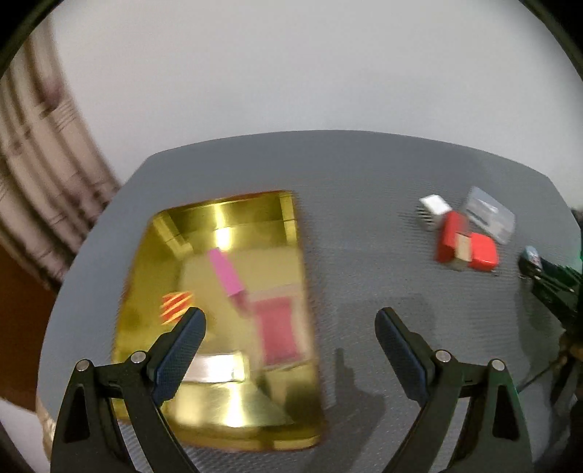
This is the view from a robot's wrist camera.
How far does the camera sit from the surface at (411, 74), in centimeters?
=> 30.0 cm
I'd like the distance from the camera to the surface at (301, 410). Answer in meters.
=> 0.151 m
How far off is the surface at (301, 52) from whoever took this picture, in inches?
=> 11.5 in
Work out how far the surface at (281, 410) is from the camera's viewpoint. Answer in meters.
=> 0.152 m
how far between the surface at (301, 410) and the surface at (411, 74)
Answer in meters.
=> 0.541 m
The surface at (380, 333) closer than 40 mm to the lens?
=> no
